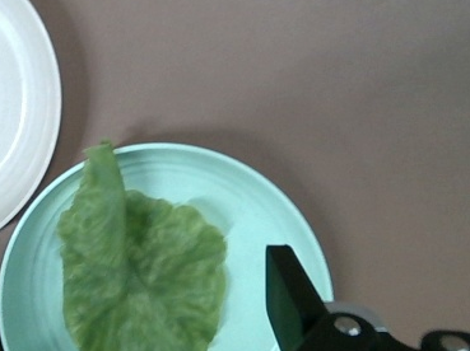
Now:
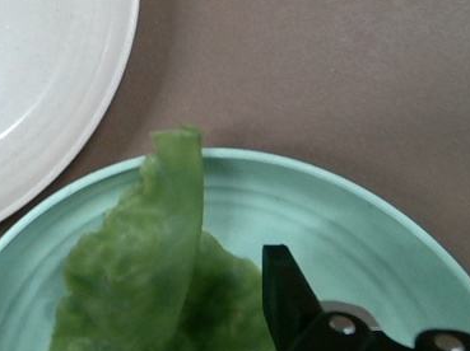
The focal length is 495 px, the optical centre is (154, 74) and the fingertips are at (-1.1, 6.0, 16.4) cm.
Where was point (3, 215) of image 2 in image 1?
[16, 210]
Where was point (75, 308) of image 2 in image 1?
[70, 250]
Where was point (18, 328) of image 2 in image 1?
[42, 268]
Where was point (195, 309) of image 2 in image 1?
[138, 232]
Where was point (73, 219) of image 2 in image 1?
[56, 202]
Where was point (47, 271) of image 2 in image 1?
[50, 233]
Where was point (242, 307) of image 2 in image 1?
[163, 225]
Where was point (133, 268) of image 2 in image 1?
[94, 222]
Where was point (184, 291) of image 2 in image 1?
[123, 227]
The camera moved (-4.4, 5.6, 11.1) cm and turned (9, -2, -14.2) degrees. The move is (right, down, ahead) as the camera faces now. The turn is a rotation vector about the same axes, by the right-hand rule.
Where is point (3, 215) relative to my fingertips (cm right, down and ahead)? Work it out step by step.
Match in image 1: (16, 210)
Lens distortion: small
With the camera's turn undone = (16, 210) rotated by (-9, 2, 14.2) degrees = (-12, 257)
Shift in y = 257 − 215 = 42 px
Pixels from centre = 257 − 74 = 183 px
Depth = (focal length × move down − pixels from centre × move ahead) ÷ shift = (495 × 5.6 − 183 × 11.1) ÷ 42 = (2772 − 2031.3) ÷ 42 = 740.7 ÷ 42 = 17.6 cm
Right of the camera = (x − centre x) × depth ÷ focal length = (3 − 154) × 17.6 ÷ 495 = -5.4 cm
Down from the camera = (y − centre y) × depth ÷ focal length = (215 − 74) × 17.6 ÷ 495 = 5.0 cm
From the fingertips = (right, down, depth) − fingertips = (-5.4, 5.0, 17.6) − (-1.1, 6.0, 16.4) = (-4.3, -1.0, 1.2) cm
Between the fingers? maybe
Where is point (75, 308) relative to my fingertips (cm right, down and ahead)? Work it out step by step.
Match in image 1: (70, 250)
Lens distortion: small
With the camera's turn undone = (70, 250) rotated by (-9, 2, 14.2) degrees = (29, 315)
Shift in x = 29 − 75 = -46 px
Pixels from centre = 29 − 154 = -125 px
Depth = (focal length × move right − pixels from centre × move ahead) ÷ shift = (495 × (-4.4) − (-125) × 11.1) ÷ (-46) = (-2178 − (-1387.5)) ÷ (-46) = -790.5 ÷ (-46) = 17.2 cm
Right of the camera = (x − centre x) × depth ÷ focal length = (75 − 154) × 17.2 ÷ 495 = -2.7 cm
Down from the camera = (y − centre y) × depth ÷ focal length = (308 − 74) × 17.2 ÷ 495 = 8.1 cm
From the fingertips = (right, down, depth) − fingertips = (-2.7, 8.1, 17.2) − (-1.1, 6.0, 16.4) = (-1.6, 2.1, 0.8) cm
Between the fingers? no
